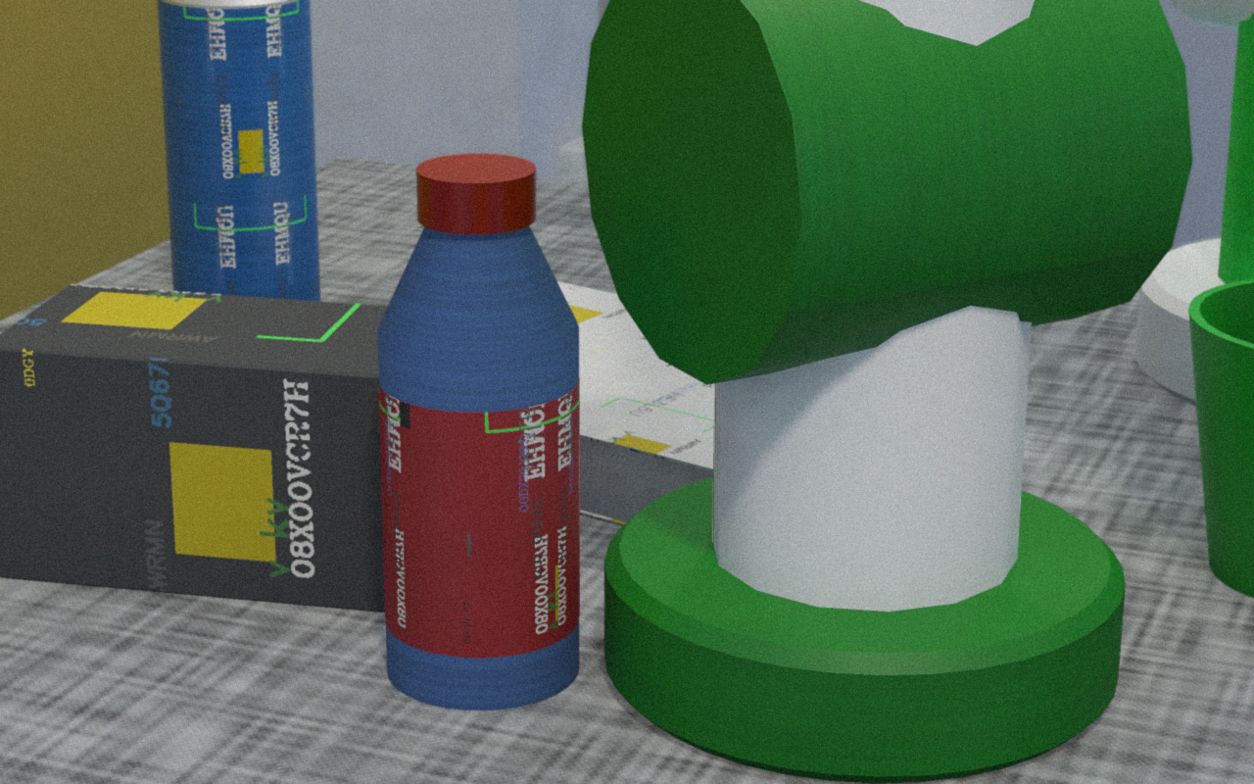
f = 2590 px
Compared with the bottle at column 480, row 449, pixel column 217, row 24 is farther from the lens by 24 centimetres.
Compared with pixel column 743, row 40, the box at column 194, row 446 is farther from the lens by 13 centimetres.
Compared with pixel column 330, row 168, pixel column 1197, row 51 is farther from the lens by 282 centimetres.
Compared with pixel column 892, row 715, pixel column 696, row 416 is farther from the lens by 18 centimetres.
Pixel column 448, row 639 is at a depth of 66 centimetres.
